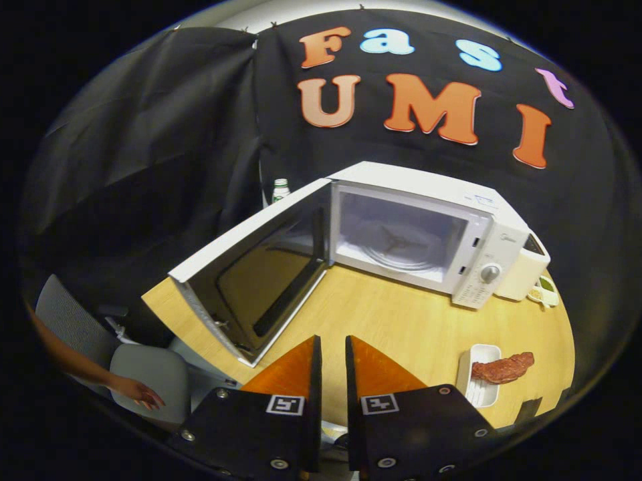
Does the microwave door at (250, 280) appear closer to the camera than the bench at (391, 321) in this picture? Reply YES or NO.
YES.
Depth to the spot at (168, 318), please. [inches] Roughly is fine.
Roughly 15 inches.
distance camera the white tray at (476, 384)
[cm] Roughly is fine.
Looks like 21 centimetres.
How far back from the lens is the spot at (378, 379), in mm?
Close to 80 millimetres.
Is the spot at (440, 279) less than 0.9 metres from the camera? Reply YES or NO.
YES.
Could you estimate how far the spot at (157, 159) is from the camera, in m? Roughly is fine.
About 0.60 metres.
